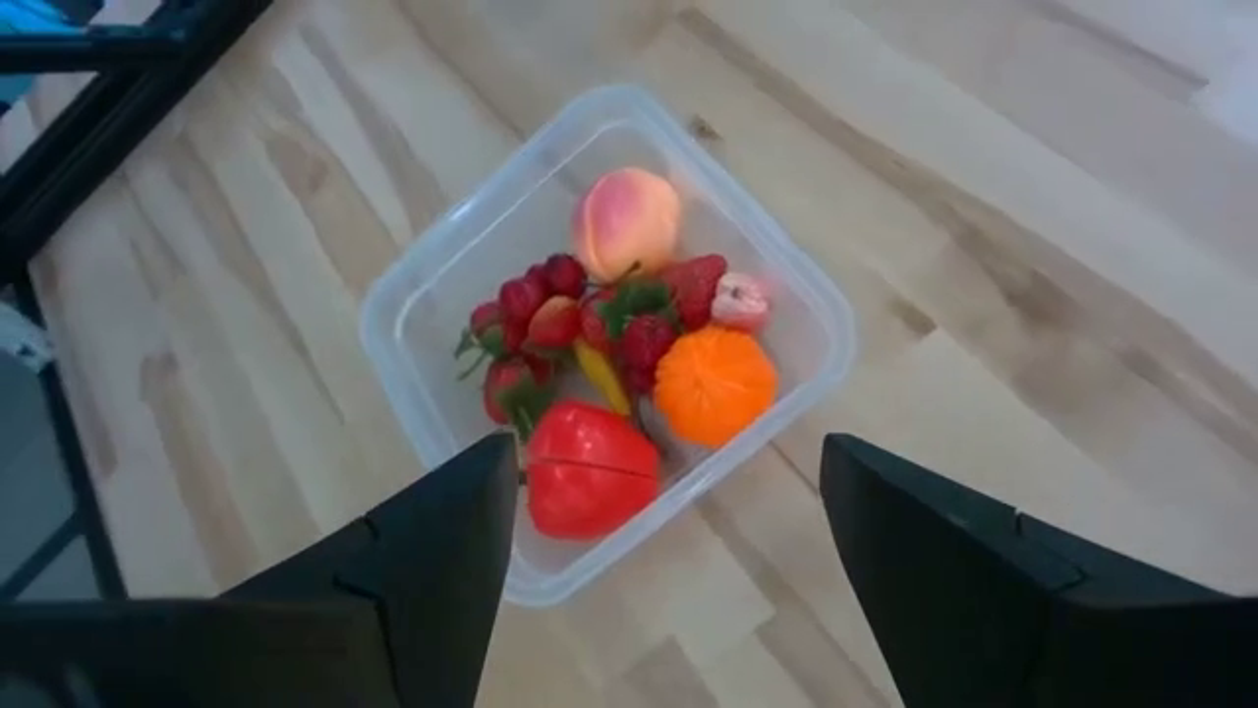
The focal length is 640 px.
Q1. Hey, how wide's the small red fruit at pixel x=557, y=317? A rough figure will do.
A1. about 23 mm

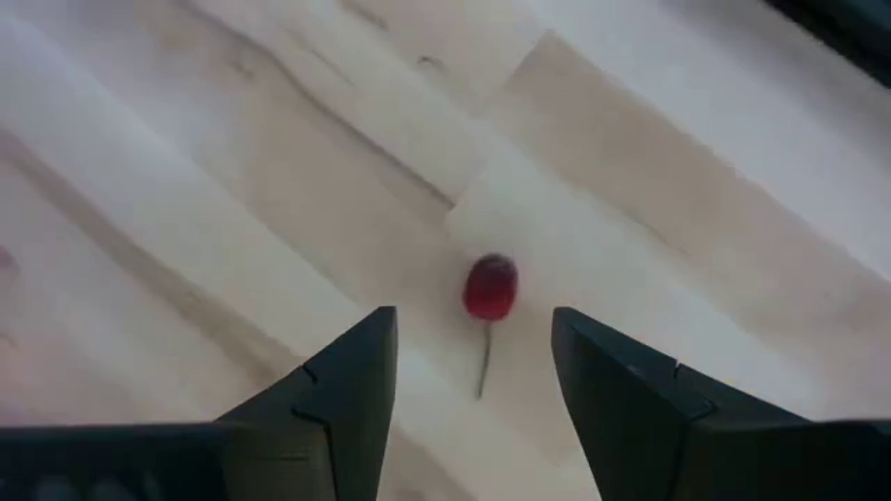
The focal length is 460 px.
Q2. Hey, how wide's the red fruit at pixel x=490, y=290? A rough figure will do.
A2. about 18 mm

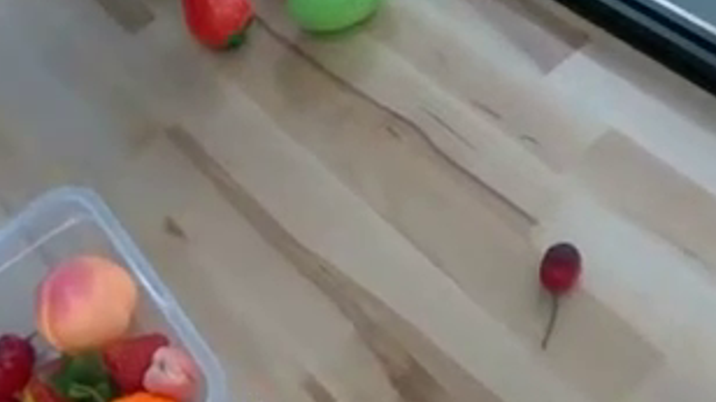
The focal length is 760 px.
Q3. Hey, how wide's the small pink fruit at pixel x=87, y=289? A rough figure will do.
A3. about 49 mm

